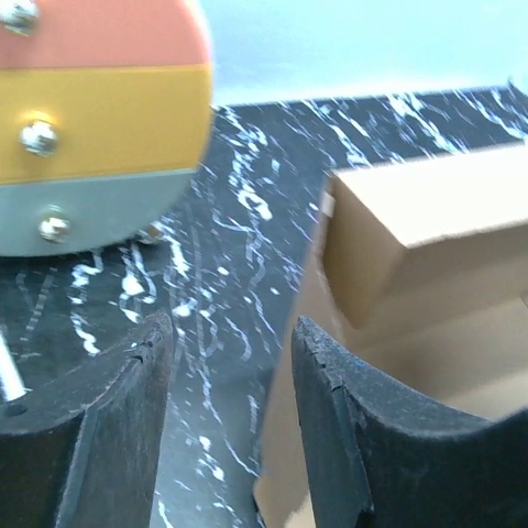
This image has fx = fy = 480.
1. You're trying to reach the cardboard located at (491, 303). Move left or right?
right
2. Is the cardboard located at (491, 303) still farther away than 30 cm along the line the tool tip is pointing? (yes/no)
no
